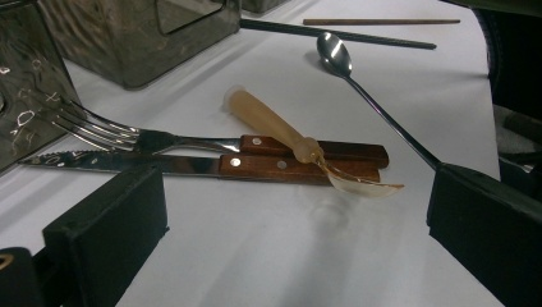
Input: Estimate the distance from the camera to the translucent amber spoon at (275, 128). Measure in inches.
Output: The photo places the translucent amber spoon at (275, 128) at a depth of 6.8 in.
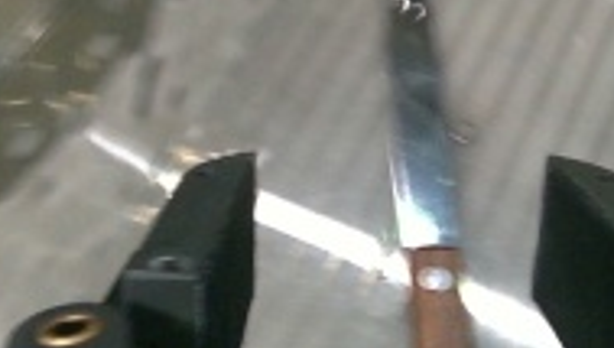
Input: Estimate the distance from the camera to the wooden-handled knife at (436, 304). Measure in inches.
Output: The photo places the wooden-handled knife at (436, 304) at a depth of 7.1 in.
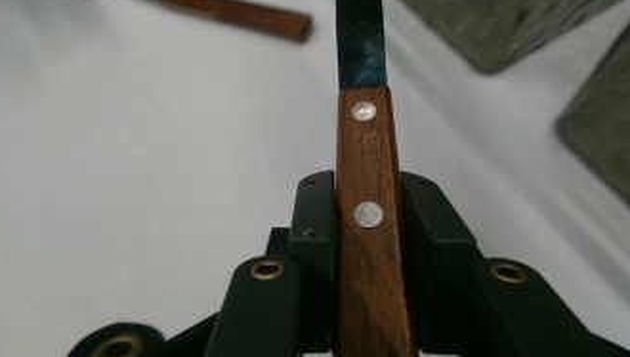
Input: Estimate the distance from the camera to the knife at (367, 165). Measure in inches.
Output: The photo places the knife at (367, 165) at a depth of 3.5 in.
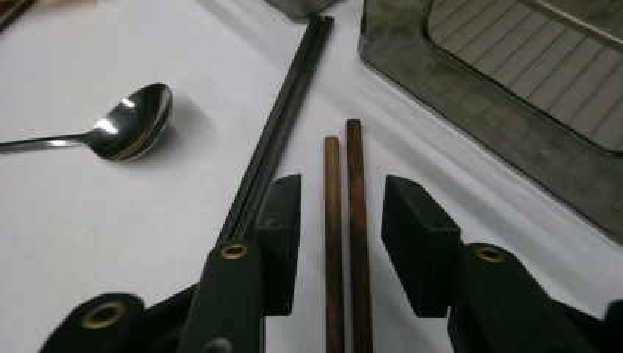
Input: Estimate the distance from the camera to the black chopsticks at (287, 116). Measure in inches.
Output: The photo places the black chopsticks at (287, 116) at a depth of 5.9 in.
